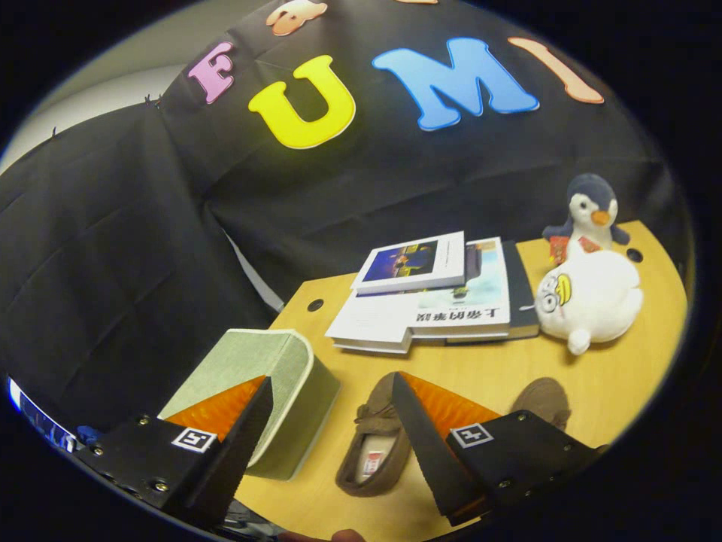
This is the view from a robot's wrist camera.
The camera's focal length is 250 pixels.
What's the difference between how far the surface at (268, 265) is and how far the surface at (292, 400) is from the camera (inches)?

Roughly 29.3 inches.

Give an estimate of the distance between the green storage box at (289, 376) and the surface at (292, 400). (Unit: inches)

Roughly 2.1 inches.

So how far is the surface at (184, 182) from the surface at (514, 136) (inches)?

Roughly 48.7 inches.

